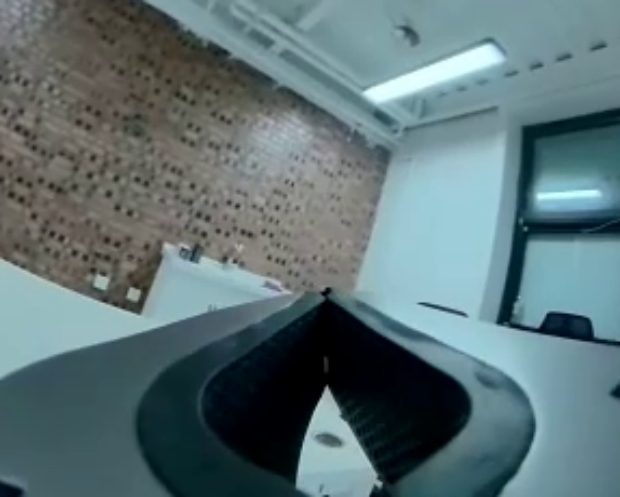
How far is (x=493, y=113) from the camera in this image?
236.7 cm

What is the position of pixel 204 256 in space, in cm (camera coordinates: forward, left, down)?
(252.0, 80.0, 8.0)

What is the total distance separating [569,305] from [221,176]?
8.792 ft

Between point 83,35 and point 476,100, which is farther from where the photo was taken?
point 476,100

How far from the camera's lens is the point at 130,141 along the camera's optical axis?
211.1cm

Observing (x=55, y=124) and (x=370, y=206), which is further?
(x=370, y=206)

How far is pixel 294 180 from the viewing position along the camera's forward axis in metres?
2.822

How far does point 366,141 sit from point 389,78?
3.499 feet

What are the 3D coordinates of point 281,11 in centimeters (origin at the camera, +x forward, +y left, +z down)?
(218.2, 25.1, -189.7)

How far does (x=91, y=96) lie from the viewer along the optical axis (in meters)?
1.907

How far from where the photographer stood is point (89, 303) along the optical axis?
2.585ft

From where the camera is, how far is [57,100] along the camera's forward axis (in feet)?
5.893

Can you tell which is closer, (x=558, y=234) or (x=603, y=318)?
(x=603, y=318)

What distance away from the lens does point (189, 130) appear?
7.565 ft

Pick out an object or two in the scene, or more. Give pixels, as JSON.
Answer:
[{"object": "point", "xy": [325, 303]}]

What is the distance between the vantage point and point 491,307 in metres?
2.247

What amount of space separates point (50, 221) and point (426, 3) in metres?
2.974

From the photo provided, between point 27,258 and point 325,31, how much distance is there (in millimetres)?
2835
